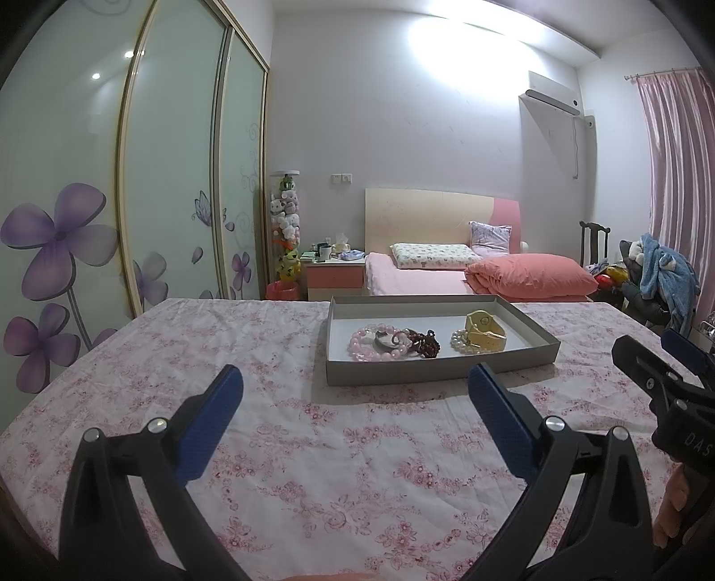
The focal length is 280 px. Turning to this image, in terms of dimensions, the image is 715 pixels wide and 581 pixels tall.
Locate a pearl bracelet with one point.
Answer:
[462, 343]

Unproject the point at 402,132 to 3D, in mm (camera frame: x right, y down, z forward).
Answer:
(395, -1378, 2070)

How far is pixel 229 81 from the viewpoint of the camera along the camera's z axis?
4.100ft

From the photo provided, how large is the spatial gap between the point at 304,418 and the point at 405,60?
9.184 feet

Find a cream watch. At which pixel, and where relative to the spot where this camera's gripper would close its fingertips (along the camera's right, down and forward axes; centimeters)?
[485,332], offset (18.0, 2.3, 22.0)

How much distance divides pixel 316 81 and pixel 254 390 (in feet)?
8.435

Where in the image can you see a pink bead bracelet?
(372, 353)

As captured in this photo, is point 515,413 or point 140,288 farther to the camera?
point 140,288

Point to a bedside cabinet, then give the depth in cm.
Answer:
[335,277], 209.1 cm

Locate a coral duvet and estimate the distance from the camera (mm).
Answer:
(529, 275), 1181 mm

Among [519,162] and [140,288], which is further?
[519,162]

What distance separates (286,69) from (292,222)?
59.61 inches

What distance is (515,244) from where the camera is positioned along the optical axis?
225.2 centimetres

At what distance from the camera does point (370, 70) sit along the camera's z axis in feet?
6.149

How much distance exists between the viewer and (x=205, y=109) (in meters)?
1.111

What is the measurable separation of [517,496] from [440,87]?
2.775 metres

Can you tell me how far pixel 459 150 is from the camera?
2.112 metres

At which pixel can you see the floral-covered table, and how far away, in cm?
(312, 447), 21.3 cm

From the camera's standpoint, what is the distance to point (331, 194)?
7.327ft

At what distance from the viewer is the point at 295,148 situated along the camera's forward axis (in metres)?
2.102

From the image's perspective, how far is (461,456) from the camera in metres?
0.197

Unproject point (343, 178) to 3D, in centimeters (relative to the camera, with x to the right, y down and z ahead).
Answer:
(-10.8, -95.4, 219.8)

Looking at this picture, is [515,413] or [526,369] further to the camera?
[526,369]
